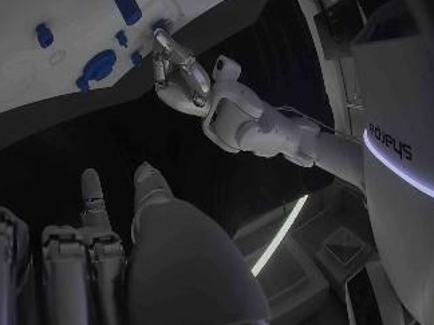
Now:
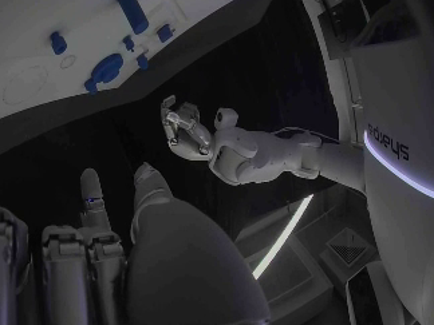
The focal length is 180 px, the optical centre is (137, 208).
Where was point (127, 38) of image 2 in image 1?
[121, 33]
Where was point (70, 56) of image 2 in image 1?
[59, 52]
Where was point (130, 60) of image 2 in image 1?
[124, 57]
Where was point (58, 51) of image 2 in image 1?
[44, 44]
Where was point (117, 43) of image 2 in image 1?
[109, 38]
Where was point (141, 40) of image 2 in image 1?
[135, 36]
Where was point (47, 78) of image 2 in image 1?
[36, 75]
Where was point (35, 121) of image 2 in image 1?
[25, 120]
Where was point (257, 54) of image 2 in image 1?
[253, 53]
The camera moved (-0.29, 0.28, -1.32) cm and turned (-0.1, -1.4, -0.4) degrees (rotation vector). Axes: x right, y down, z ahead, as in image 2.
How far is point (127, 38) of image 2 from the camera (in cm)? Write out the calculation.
Same point in image 1: (121, 33)
Lens distortion: too large to triangulate
Depth ≈ 23.0 cm
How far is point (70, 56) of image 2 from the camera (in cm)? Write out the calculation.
Same point in image 1: (59, 52)
Lens distortion: too large to triangulate
Depth ≈ 19.3 cm
